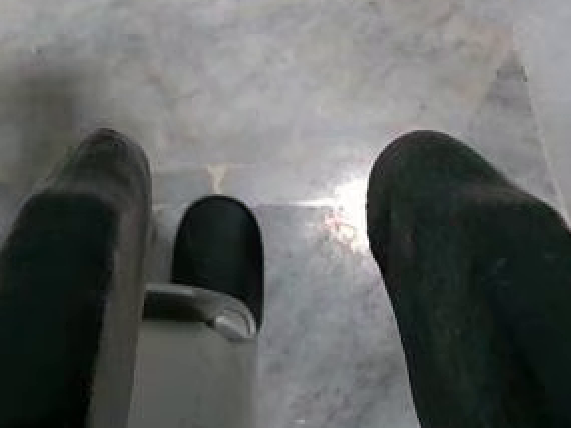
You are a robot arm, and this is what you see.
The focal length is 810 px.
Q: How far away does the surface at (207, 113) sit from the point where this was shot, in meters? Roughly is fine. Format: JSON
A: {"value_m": 0.63}
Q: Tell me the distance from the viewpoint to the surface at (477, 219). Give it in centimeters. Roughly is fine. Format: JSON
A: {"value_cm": 8}
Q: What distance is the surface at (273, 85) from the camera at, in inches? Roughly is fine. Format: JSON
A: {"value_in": 25}
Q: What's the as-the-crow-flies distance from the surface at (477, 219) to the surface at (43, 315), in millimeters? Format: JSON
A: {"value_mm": 39}
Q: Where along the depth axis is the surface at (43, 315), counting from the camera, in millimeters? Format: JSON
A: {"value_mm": 61}
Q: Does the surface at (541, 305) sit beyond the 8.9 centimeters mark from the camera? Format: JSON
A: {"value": false}
